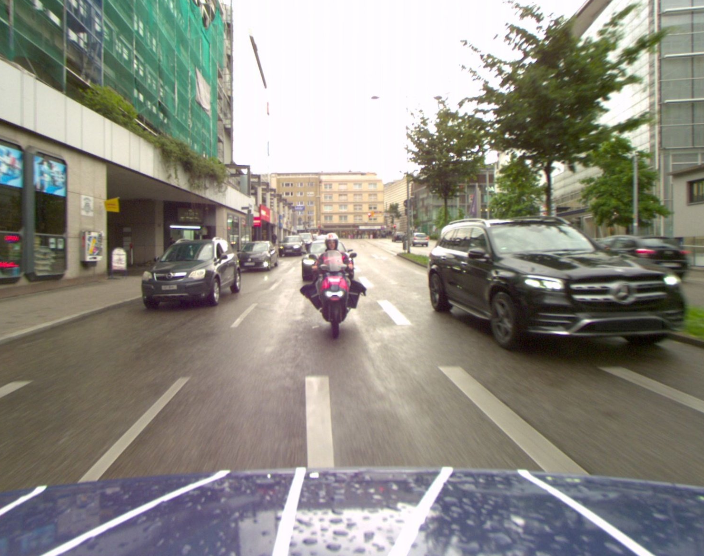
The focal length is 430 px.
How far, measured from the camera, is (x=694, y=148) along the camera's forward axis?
3625cm

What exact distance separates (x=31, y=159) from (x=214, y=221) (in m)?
18.6

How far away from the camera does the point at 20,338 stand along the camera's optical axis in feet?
24.2

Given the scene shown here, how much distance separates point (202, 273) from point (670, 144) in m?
39.5

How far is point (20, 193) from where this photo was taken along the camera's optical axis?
10758 millimetres

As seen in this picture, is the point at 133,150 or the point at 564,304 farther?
the point at 133,150

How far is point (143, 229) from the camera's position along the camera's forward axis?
26326mm

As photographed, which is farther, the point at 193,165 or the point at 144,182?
the point at 193,165

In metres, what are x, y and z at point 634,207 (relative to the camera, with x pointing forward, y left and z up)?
(27.34, -16.17, 4.20)

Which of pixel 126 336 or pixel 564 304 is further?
pixel 126 336

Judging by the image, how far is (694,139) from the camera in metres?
36.1

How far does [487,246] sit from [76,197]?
13.1 m

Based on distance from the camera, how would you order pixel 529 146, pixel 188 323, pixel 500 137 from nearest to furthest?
pixel 188 323
pixel 500 137
pixel 529 146

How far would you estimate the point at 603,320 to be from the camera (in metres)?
5.52

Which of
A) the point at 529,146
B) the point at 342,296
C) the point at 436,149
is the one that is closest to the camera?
the point at 342,296

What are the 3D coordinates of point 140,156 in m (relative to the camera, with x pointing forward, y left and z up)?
(17.23, 9.12, 5.16)

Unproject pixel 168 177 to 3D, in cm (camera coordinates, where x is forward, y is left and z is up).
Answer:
(1999, 906, 490)

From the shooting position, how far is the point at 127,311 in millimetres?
10845

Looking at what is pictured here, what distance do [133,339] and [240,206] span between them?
27615mm

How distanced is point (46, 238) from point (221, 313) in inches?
257

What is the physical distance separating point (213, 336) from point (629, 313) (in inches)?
242

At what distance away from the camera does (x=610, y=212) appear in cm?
2734

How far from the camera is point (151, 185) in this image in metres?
20.7
